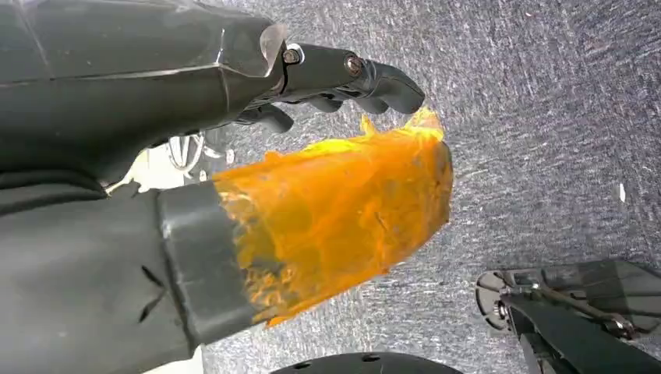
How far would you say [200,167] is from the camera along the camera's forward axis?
1051 millimetres

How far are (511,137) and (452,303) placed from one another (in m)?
0.282

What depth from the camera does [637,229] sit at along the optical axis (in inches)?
15.56

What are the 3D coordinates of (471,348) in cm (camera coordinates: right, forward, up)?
(21.8, 53.7, -25.9)

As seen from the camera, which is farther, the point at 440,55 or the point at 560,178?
the point at 440,55

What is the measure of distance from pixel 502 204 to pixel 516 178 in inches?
1.72

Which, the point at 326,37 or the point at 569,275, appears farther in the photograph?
the point at 326,37

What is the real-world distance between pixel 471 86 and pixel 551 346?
38.6 centimetres

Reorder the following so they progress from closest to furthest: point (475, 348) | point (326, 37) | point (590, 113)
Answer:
point (590, 113)
point (475, 348)
point (326, 37)

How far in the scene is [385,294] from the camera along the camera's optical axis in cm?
63.9

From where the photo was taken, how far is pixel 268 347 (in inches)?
35.12

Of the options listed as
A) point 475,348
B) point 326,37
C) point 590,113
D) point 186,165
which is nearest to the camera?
point 590,113

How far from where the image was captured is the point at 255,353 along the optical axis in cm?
93.5

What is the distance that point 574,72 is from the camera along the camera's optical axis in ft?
1.406

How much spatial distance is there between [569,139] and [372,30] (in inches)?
15.21

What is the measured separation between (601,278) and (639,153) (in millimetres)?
157

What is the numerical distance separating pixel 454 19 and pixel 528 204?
307 millimetres

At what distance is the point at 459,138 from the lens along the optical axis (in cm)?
53.1

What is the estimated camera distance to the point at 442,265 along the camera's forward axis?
1.842 ft

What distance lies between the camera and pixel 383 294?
0.643 meters

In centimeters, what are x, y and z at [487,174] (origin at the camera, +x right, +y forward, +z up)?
(23.0, 50.5, 2.1)

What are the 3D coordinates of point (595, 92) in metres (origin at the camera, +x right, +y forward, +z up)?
(0.326, 0.415, 0.122)
